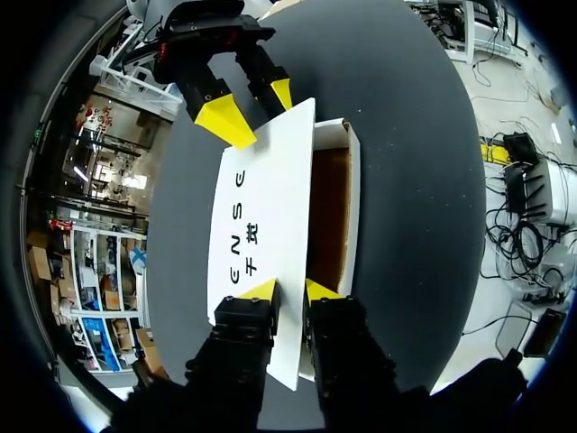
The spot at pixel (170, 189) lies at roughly 38 centimetres from the camera.
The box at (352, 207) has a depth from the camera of 13 centimetres.
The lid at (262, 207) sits 12 centimetres from the camera.
